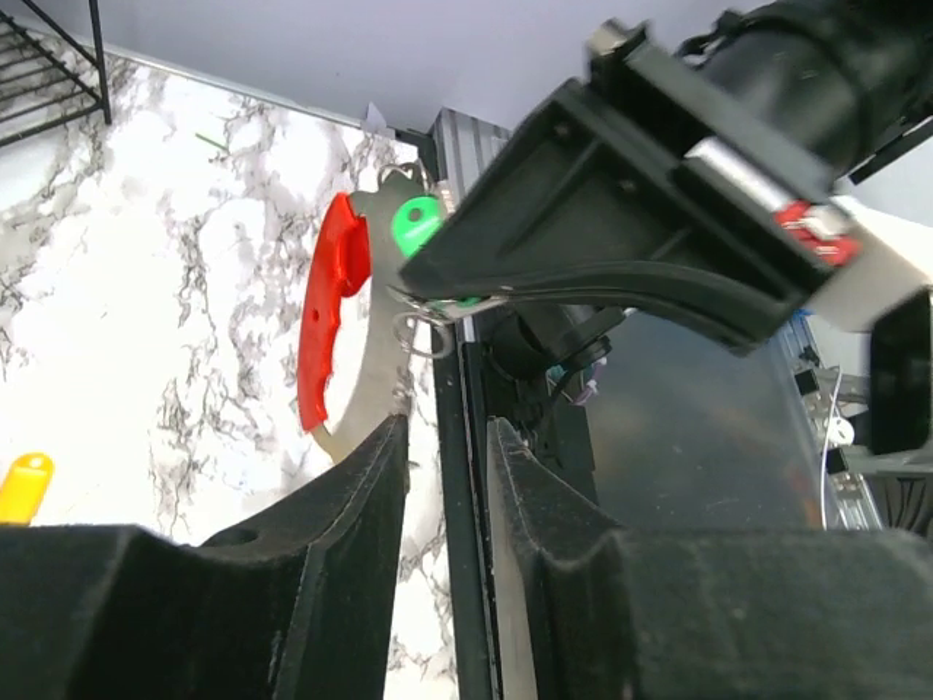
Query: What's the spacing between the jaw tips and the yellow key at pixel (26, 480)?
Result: about 12.9 in
